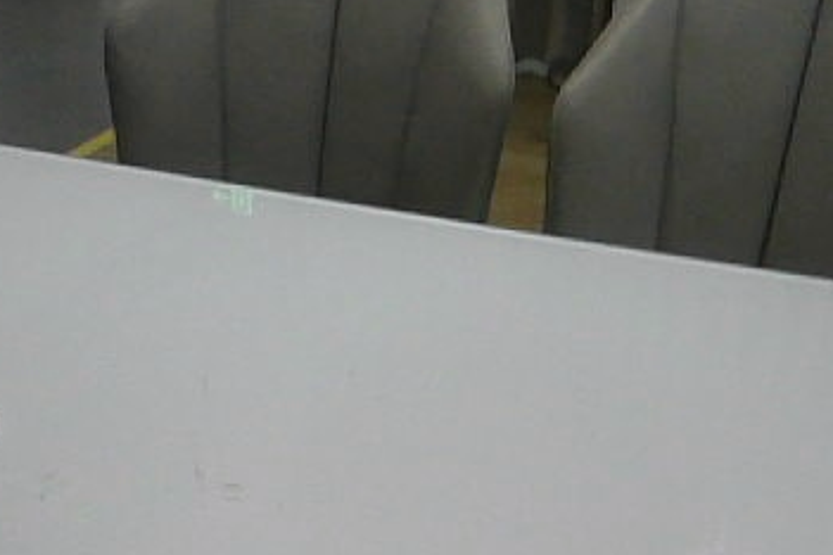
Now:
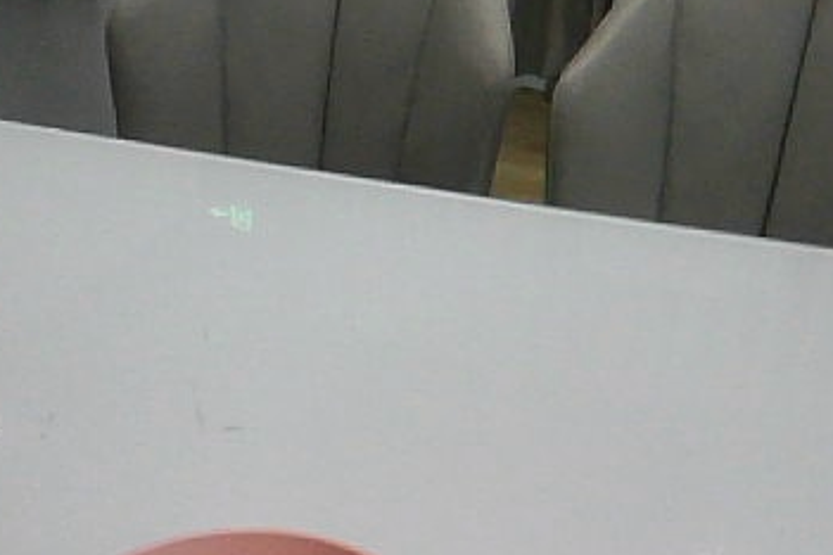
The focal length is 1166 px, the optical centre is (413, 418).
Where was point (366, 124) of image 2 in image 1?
[366, 133]
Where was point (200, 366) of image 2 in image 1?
[199, 416]
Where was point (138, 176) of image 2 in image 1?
[137, 205]
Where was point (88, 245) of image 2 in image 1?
[87, 282]
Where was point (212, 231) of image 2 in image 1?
[211, 265]
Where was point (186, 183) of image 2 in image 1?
[184, 212]
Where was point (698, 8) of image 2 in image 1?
[700, 19]
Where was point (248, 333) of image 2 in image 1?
[246, 378]
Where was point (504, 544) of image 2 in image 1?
out of view
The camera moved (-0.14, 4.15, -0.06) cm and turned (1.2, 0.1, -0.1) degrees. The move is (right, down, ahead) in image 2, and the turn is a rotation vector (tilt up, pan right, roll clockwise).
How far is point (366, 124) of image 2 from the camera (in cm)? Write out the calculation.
Match in image 1: (366, 133)
Lens distortion: small
With the camera's turn undone = (366, 133) rotated by (-1.2, -0.1, 0.1) degrees = (365, 159)
Shift in y = 159 - 124 = 35 px
Pixels from centre = 159 - 418 = -259 px
Depth = (focal length * move down - pixels from centre * move ahead) / shift = (1166 * 4.15 - (-259) * (-0.06)) / 35 = (4838.9 - 15.54) / 35 = 4823.36 / 35 = 137.8 cm
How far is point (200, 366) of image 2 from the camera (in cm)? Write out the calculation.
Match in image 1: (199, 416)
Lens distortion: small
With the camera's turn undone = (199, 416) rotated by (-1.2, -0.1, 0.1) degrees = (197, 440)
Shift in y = 440 - 366 = 74 px
Pixels from centre = 440 - 418 = 22 px
Depth = (focal length * move down - pixels from centre * move ahead) / shift = (1166 * 4.15 - 22 * (-0.06)) / 74 = (4838.9 - (-1.32)) / 74 = 4840.22 / 74 = 65.4 cm
